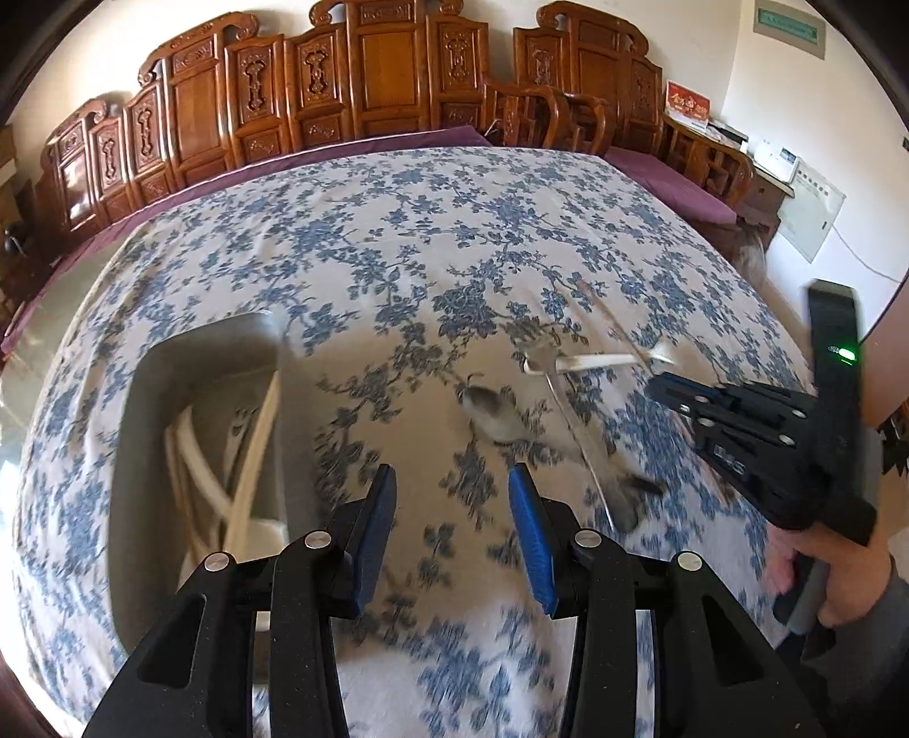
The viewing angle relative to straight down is 38 degrees.
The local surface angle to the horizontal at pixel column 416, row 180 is 0 degrees.
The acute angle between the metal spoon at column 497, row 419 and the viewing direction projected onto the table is 51 degrees.
